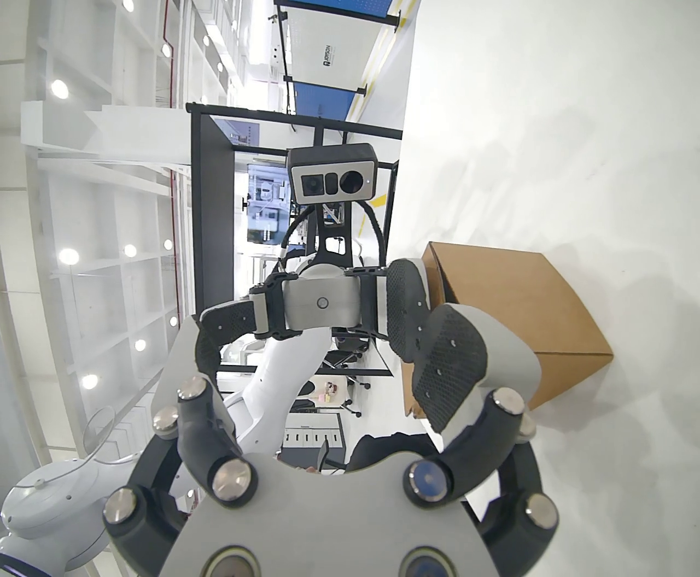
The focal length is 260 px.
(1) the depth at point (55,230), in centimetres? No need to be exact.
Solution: around 274 cm
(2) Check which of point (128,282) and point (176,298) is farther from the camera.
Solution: point (176,298)
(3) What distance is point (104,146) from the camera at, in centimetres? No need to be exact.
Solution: around 266 cm
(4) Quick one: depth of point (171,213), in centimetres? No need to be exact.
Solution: around 436 cm
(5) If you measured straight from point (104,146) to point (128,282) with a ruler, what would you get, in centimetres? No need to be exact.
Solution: around 192 cm
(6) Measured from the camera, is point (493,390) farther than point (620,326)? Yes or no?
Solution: no
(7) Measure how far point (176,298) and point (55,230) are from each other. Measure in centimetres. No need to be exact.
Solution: around 216 cm
